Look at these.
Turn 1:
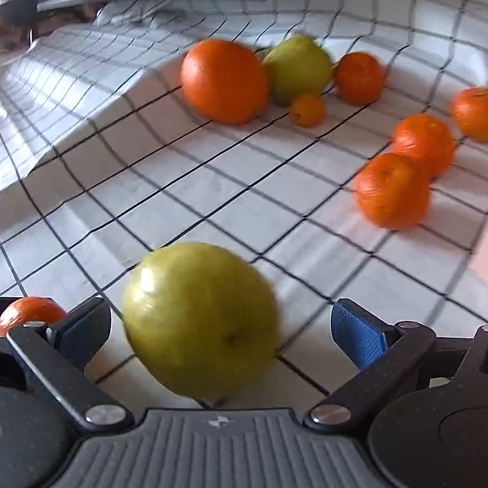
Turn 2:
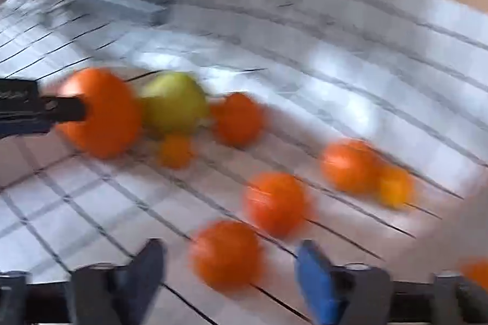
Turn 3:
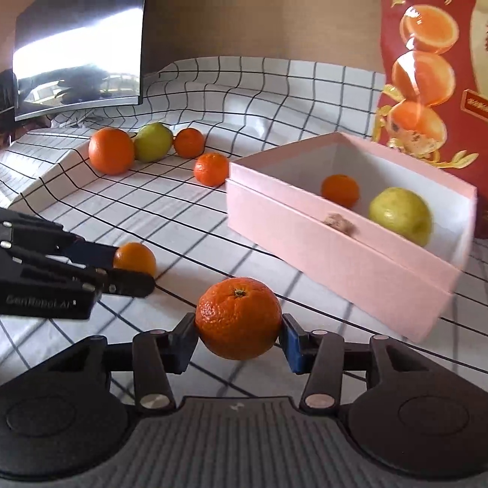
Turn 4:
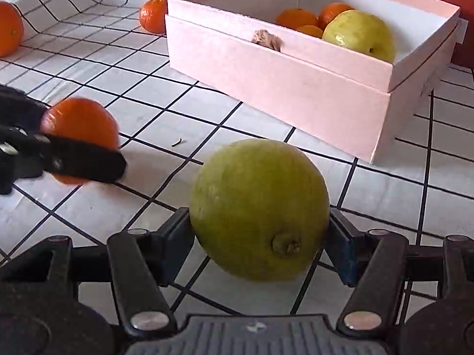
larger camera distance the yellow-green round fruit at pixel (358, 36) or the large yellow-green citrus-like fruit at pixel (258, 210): yellow-green round fruit
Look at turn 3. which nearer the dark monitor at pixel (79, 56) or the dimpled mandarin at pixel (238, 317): dimpled mandarin
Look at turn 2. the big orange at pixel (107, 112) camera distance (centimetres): 32
